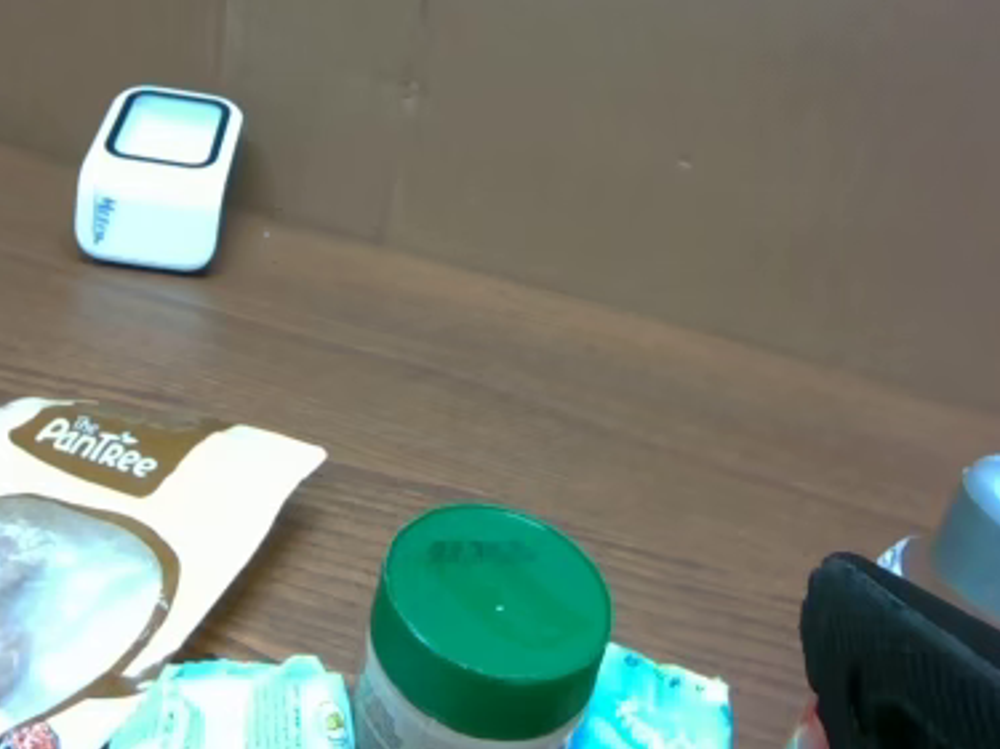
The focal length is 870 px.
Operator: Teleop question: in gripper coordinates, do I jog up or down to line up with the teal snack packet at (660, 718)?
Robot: Down
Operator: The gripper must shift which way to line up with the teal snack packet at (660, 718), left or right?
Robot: Right
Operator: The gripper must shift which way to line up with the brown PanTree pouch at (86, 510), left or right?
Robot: Left
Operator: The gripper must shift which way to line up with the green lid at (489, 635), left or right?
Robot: Right
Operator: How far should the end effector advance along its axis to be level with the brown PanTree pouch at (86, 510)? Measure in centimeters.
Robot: 17.5 centimeters
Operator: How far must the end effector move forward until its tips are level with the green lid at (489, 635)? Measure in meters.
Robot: 0.094 meters
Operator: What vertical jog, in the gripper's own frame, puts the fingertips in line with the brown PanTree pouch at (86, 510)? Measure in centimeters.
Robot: 13.5 centimeters down
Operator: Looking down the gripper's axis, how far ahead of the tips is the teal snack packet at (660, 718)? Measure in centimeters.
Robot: 12.1 centimeters
